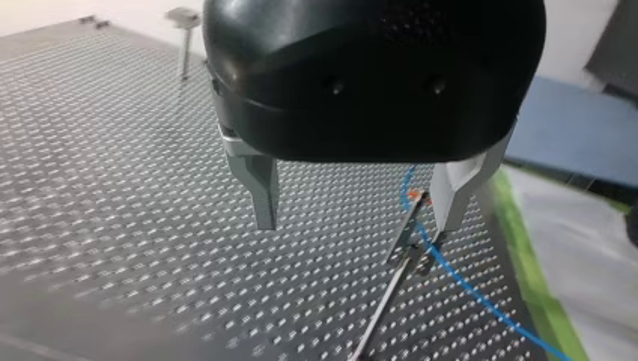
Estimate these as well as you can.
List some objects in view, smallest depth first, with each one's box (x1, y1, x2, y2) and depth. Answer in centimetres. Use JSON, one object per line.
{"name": "metal rod tool", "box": [348, 193, 429, 361], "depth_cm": 32.0}
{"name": "metal post", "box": [178, 29, 193, 80], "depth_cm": 77.9}
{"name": "blue flat panel", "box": [507, 77, 638, 187], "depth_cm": 111.0}

